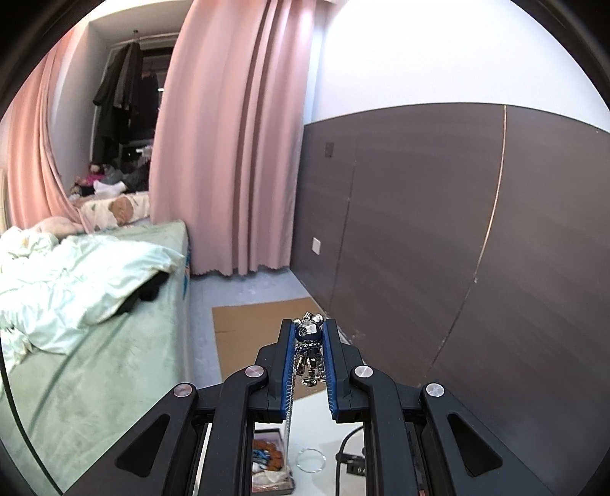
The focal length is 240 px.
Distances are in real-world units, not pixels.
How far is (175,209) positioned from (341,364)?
1635 mm

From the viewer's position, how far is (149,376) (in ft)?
1.298

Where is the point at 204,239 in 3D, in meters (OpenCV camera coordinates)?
(-0.699, -0.181, 1.499)

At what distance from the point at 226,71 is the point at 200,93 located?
0.246 meters

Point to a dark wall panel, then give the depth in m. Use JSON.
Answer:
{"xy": [458, 228], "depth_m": 0.614}

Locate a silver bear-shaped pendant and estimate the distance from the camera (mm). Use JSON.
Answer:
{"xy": [310, 345], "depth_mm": 110}

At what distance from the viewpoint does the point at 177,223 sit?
1.363 meters

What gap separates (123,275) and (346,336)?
1096 mm

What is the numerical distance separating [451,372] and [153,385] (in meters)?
0.867

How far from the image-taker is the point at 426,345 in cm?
74.5

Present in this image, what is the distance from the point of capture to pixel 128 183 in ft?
4.193

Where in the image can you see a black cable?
[338,471]

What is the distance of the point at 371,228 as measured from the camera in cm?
100.9

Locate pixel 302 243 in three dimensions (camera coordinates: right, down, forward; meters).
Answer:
(-0.031, -0.154, 1.688)

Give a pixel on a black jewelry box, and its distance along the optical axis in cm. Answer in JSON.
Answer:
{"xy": [269, 464], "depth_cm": 26.4}

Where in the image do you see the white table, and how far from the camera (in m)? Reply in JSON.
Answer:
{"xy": [311, 416], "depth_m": 0.390}

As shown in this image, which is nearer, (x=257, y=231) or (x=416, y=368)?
(x=416, y=368)

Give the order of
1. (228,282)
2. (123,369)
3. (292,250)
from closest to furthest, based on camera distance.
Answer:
(123,369), (228,282), (292,250)

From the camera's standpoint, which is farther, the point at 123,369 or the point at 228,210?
the point at 228,210

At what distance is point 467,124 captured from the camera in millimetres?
499

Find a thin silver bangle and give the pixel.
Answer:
(312, 460)

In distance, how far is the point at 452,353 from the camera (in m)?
0.634

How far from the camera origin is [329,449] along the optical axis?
323mm
